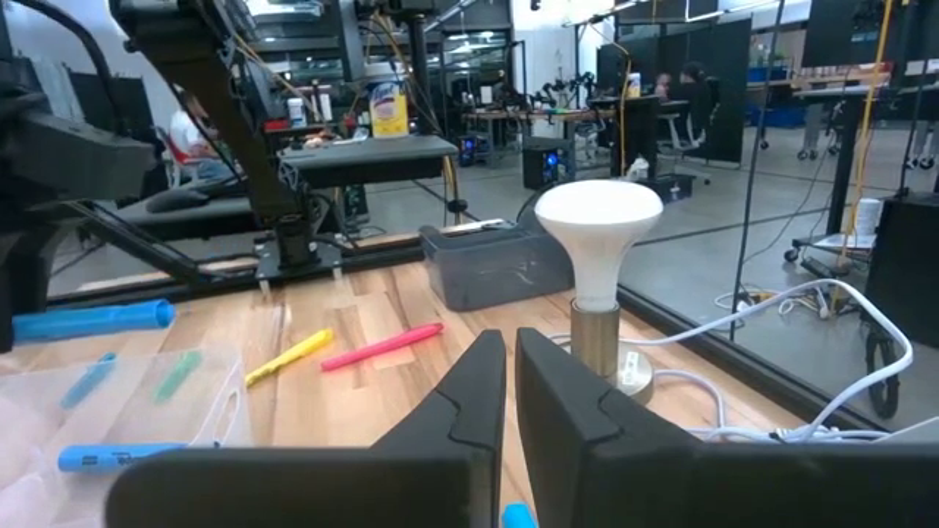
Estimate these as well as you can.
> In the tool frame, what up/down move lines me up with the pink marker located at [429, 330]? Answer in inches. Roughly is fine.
8 in down
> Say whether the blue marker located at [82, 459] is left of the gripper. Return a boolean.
true
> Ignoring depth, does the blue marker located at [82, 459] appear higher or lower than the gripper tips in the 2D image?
lower
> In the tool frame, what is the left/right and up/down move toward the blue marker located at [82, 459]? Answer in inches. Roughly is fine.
12 in left; 8 in down
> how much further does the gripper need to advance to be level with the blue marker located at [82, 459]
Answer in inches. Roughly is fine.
7 in
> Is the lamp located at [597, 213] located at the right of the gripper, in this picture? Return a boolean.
true
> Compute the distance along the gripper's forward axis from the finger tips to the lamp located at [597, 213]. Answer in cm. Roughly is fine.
23 cm
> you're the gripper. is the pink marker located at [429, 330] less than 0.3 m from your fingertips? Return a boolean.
false
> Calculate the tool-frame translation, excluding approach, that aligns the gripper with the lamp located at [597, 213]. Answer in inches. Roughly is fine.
3 in right; 1 in down
